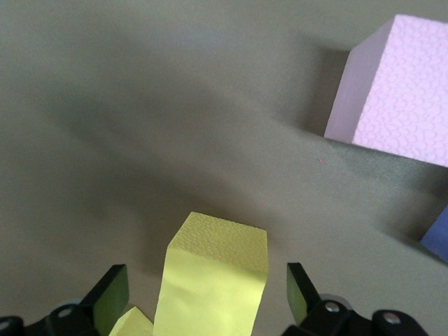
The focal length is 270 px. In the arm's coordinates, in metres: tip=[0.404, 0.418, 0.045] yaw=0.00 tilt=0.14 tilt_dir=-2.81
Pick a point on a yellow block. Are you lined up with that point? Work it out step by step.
Yellow block: pixel (215, 269)
Going straight down, the gripper lands at: (207, 267)
Gap right in the image ≈ 0.006 m
Gap up in the image ≈ 0.004 m
Image right, in the arm's axes = (cos(yaw), sin(yaw)) = (cos(0.00), sin(0.00)) = (1.000, 0.000)
Image up, in the arm's axes = (-sin(yaw), cos(yaw)) = (0.000, 1.000)
Move = gap right * image right + gap up * image up = 0.006 * (1.000, 0.000) + 0.004 * (0.000, 1.000) = (0.006, 0.004) m
New position = tip + move = (0.404, 0.418) + (0.006, 0.004) = (0.410, 0.422) m
Distance to move = sqrt(0.006^2 + 0.004^2) = 0.007 m
Lined up (within 0.02 m)? 0.007 < 0.02, so yes
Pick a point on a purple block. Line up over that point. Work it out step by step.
Purple block: pixel (390, 104)
Going straight down, the gripper lands at: (207, 267)
Gap right in the image ≈ 0.091 m
Gap up in the image ≈ 0.094 m
Image right, in the arm's axes = (cos(yaw), sin(yaw)) = (cos(0.00), sin(0.00)) = (1.000, 0.000)
Image up, in the arm's axes = (-sin(yaw), cos(yaw)) = (0.000, 1.000)
Move = gap right * image right + gap up * image up = 0.091 * (1.000, 0.000) + 0.094 * (0.000, 1.000) = (0.091, 0.094) m
New position = tip + move = (0.404, 0.418) + (0.091, 0.094) = (0.495, 0.512) m
Distance to move = sqrt(0.091^2 + 0.094^2) = 0.131 m
Lined up already (within 0.02 m)? 0.131 >= 0.02, so no
